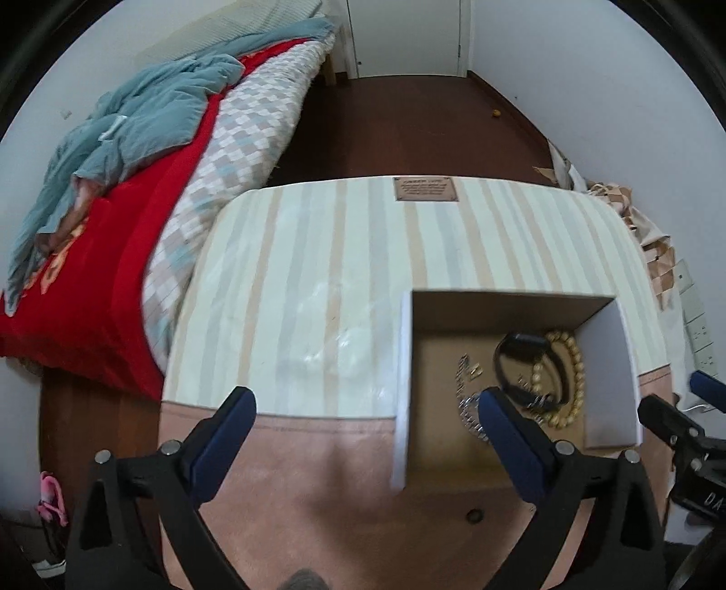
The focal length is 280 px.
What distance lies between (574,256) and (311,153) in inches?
47.10

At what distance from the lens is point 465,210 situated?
0.293m

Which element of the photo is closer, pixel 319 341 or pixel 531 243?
pixel 319 341

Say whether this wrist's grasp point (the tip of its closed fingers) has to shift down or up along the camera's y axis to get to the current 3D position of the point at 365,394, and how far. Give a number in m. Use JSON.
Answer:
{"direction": "down", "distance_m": 0.035}

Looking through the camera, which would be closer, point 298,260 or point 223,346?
point 223,346

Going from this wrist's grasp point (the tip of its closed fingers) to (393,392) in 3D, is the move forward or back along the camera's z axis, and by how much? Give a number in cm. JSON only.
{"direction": "forward", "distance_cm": 8.7}

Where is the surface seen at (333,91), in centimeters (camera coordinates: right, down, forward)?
(-22.5, -151.9, 150.6)

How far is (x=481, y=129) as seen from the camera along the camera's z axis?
114.9 centimetres

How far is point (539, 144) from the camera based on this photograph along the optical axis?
41.43 inches

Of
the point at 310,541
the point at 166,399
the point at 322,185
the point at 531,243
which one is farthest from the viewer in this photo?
the point at 322,185

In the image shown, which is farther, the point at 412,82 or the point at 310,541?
the point at 412,82

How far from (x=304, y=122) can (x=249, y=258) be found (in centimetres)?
143.1

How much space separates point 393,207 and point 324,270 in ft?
0.364

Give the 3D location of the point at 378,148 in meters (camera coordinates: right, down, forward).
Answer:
(0.060, -0.713, 1.098)

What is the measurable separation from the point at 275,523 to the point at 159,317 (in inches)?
9.74

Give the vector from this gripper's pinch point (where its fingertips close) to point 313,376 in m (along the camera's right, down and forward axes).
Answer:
(-0.043, 0.023, 0.098)

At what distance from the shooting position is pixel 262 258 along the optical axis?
28.8 centimetres

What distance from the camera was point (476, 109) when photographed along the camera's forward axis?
1.266 m

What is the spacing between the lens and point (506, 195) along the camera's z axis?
300 millimetres

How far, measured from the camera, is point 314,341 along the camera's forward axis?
242 mm

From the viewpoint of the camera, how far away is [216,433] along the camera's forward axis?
0.244ft

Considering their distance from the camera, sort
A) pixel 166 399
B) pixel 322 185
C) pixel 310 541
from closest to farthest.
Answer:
pixel 310 541 → pixel 166 399 → pixel 322 185

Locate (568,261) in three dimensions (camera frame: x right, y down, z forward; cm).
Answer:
(23.3, -5.3, 25.3)

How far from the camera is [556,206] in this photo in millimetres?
288

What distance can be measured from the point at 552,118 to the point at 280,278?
145.5 cm

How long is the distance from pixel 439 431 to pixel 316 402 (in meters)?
0.103

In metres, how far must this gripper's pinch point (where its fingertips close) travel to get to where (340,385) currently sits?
0.099
